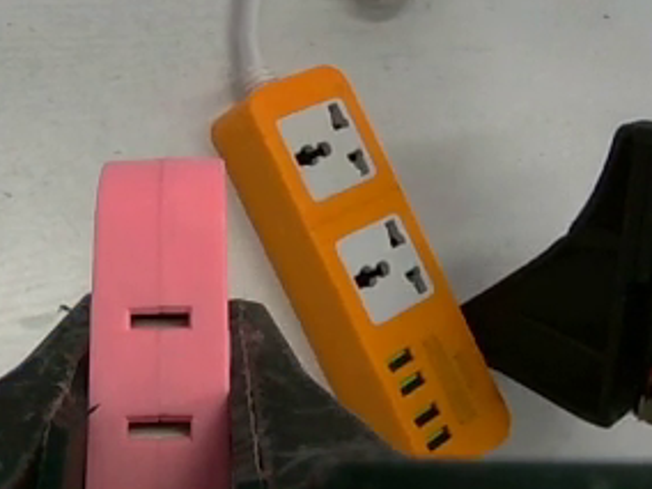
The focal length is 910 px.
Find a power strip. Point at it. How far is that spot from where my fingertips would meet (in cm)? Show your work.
Where the fingertips would meet: pixel (177, 321), depth: about 14.9 cm
Power strip: pixel (311, 175), depth: about 33.3 cm
Forward = object depth - fingertip depth = 33.3 - 14.9 = 18.4 cm
Right of the fingertips: about 4.3 cm
Down from the fingertips: about -3.3 cm
Total distance = sqrt(forward^2 + right^2 + down^2) = sqrt(18.4^2 + 4.3^2 + (-3.3)^2) = 19.2 cm
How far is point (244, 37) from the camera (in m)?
0.371
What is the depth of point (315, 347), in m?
0.345
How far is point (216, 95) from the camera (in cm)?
36.1
